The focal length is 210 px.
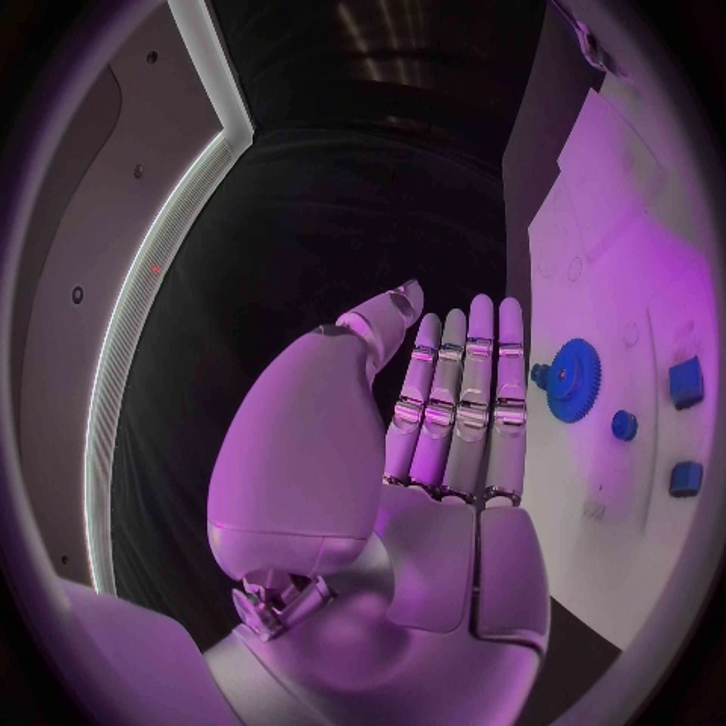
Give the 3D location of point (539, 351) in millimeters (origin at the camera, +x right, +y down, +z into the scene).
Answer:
(206, -12, 192)

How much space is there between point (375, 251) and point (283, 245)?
0.359 metres

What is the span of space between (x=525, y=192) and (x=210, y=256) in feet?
3.812

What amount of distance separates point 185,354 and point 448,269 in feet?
3.446

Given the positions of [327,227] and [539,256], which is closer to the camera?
[539,256]

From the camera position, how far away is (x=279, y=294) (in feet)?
2.154

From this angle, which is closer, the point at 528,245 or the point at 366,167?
the point at 528,245

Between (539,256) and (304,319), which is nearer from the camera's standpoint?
(539,256)

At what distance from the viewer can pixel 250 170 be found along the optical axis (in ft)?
2.956

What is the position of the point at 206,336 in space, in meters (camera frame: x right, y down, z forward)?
(-0.634, -0.089, 0.673)

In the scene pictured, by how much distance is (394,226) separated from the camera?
2.139ft

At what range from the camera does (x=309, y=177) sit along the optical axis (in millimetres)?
778

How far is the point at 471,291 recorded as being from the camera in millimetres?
569

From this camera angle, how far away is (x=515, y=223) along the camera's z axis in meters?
0.293

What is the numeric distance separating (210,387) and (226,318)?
218 mm

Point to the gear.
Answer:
(573,377)

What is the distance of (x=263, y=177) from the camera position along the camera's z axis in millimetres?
847

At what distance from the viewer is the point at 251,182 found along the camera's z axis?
0.859 metres
